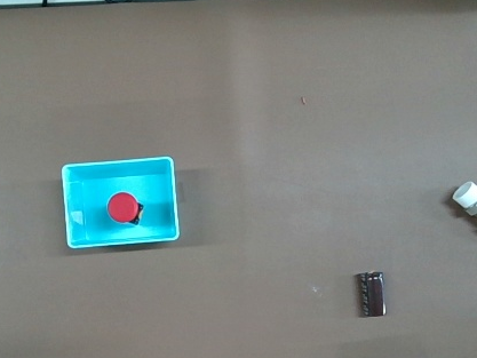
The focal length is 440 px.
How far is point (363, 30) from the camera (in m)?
0.65
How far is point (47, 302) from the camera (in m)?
0.64
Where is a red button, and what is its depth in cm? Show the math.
Pixel: (121, 205)
Edge pixels: (108, 207), (138, 207)
Size in pixels = 138 - 108 = 30 px
Physical size ≈ 3.9 cm
Depth = focal length · physical size / size in pixels = 440 · 3.9 / 30 = 57.2 cm
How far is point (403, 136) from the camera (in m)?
0.65
